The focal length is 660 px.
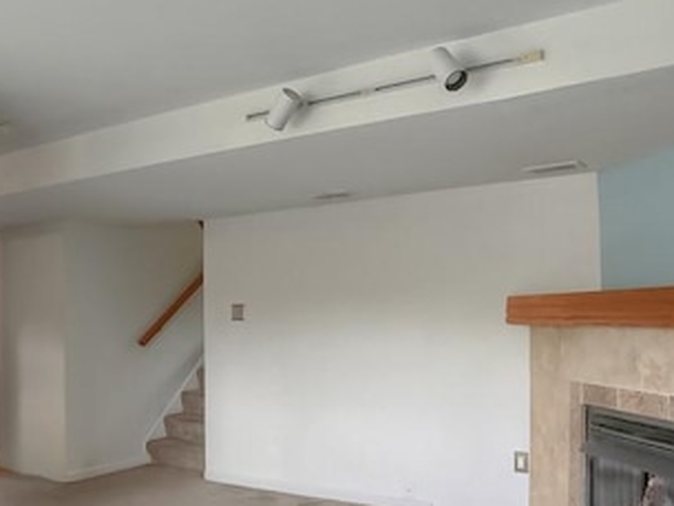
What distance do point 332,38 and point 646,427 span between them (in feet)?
6.54

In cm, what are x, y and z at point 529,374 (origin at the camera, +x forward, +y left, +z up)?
(355, -101, -65)

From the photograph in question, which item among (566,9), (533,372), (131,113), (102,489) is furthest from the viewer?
(102,489)

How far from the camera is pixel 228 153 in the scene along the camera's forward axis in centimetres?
284

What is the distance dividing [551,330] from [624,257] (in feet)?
1.57

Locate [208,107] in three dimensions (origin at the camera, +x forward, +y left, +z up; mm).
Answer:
(2834, 551, 609)

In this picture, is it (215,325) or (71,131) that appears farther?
(215,325)

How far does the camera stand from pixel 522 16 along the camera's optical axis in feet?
7.14

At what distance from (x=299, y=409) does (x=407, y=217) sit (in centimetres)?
144

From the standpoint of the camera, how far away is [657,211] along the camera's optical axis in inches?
121

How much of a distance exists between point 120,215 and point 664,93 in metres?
3.30

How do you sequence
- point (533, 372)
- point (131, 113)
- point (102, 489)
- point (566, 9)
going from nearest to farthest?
point (566, 9)
point (131, 113)
point (533, 372)
point (102, 489)

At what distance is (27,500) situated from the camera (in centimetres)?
394

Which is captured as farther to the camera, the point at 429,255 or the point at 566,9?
the point at 429,255

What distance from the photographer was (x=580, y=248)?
3.52 meters

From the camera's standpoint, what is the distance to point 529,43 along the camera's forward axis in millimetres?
2223

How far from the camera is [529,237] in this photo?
3.67 metres

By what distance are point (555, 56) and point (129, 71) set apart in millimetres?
1476

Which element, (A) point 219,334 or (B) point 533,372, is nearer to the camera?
(B) point 533,372

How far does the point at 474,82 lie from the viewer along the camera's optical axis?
90.6 inches

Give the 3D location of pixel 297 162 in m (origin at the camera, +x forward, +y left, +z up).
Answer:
(3.05, 0.19, 0.40)

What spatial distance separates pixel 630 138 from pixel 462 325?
1392 mm

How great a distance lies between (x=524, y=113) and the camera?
7.94ft
